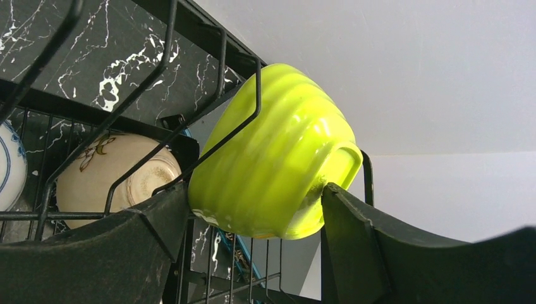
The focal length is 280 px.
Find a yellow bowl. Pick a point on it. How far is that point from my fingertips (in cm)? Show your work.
Where the fingertips would meet: pixel (253, 187), depth ≈ 14.9 cm
Yellow bowl: pixel (257, 183), depth ≈ 11.8 cm
Forward = object depth − fingertip depth = 11.8 − 14.9 = -3.1 cm
Right of the fingertips ≈ 0.3 cm
Down from the fingertips ≈ -0.5 cm
Straight-line distance = √(forward² + right² + down²) = √((-3.1)² + 0.3² + (-0.5)²) = 3.2 cm
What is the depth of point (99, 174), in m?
0.234
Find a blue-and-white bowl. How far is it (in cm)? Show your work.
Position in the image: (14, 164)
Edges: (13, 129), (13, 204)
Apparent span = 204 − 129 = 75 px
Physical span ≈ 5.5 cm
Distance from the camera = focal length × physical span / apparent span = 280 × 5.5 / 75 = 20.5 cm
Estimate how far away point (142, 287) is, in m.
0.093
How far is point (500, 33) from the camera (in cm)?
40.5
